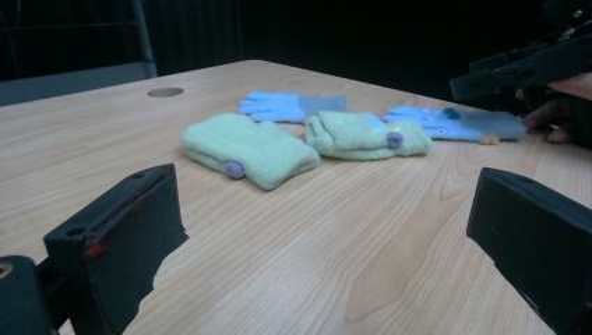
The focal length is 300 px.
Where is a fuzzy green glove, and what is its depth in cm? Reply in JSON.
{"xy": [243, 148], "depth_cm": 25.0}
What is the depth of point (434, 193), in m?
0.231
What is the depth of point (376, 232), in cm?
19.3
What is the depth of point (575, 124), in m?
0.301
